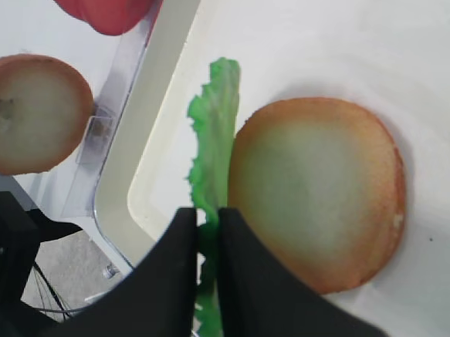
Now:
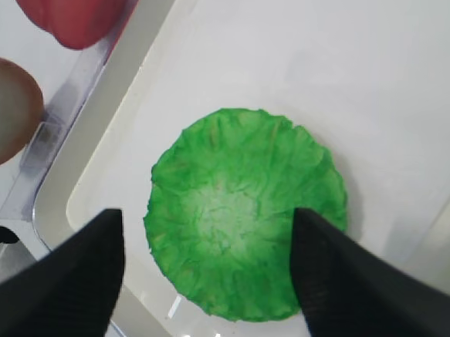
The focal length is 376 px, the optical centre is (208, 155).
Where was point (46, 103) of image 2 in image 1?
[96, 96]
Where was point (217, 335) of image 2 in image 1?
hidden
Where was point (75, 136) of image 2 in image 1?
[126, 127]
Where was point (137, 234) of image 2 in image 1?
hidden
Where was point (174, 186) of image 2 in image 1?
moved
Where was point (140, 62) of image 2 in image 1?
[184, 37]
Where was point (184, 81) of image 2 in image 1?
[233, 52]
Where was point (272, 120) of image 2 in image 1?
moved
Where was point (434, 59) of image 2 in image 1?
out of view
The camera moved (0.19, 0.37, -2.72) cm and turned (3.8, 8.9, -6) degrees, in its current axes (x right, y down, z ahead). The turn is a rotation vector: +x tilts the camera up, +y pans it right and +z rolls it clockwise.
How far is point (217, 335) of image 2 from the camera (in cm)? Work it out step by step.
Match in image 1: hidden, so can't triangulate
Depth by eye: about 24.1 cm
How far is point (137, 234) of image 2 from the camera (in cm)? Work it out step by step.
Match in image 1: hidden, so can't triangulate
Depth by eye: about 27.8 cm
